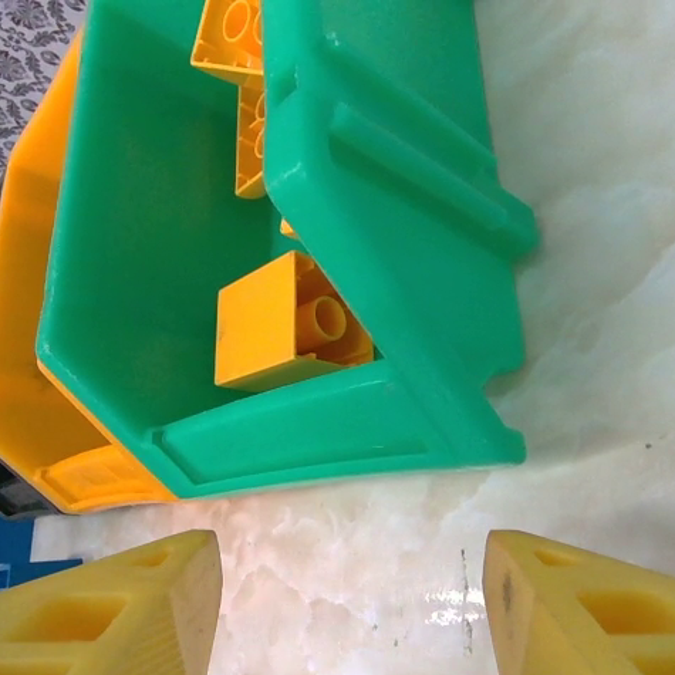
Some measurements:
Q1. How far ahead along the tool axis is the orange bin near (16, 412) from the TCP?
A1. 14.7 centimeters

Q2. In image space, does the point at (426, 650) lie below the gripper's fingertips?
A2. Yes

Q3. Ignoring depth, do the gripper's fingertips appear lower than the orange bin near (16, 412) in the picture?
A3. Yes

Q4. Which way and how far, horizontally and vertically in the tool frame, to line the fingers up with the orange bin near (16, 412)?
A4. Left 15.2 centimeters, then down 6.5 centimeters

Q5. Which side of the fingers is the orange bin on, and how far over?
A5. Left 15.2 centimeters

